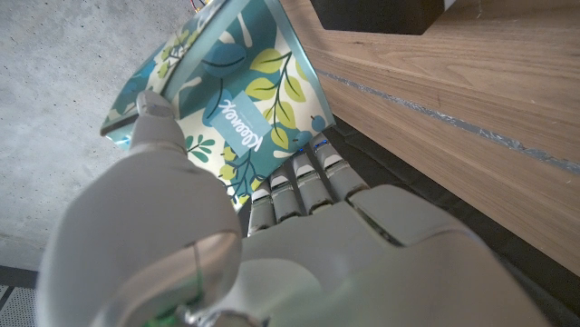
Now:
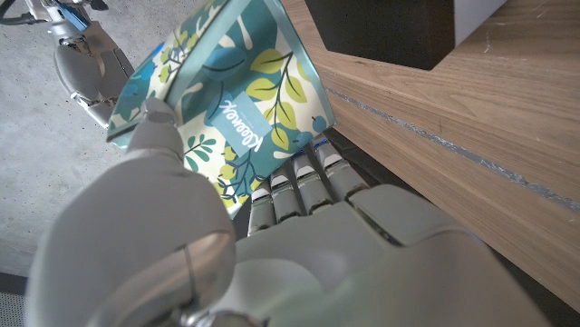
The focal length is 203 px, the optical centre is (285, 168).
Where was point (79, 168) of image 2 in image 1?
[89, 166]
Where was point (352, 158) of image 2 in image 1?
[354, 144]
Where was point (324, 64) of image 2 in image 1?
[324, 48]
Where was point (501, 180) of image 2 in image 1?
[500, 148]
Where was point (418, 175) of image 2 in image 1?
[420, 154]
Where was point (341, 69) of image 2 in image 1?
[340, 52]
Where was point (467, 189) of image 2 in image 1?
[467, 162]
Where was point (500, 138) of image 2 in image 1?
[497, 105]
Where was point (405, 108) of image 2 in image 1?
[404, 85]
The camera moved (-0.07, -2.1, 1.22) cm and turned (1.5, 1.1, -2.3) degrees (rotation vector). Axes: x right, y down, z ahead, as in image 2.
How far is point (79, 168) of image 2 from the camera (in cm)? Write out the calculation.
In image 1: (89, 166)
Lens distortion: small
With the camera's turn undone = (89, 166) rotated by (-1.5, -1.1, 2.3) degrees = (82, 163)
Disparity in y = 163 - 168 = -5 px, too small to triangulate
Estimated depth ~ 88.2 cm
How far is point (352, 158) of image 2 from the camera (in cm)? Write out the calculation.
In image 1: (354, 144)
Lens distortion: small
With the camera's turn undone = (354, 144) rotated by (-1.5, -1.1, 2.3) degrees = (350, 152)
Disparity in y = 152 - 158 = -6 px, too small to triangulate
Estimated depth ~ 76.2 cm
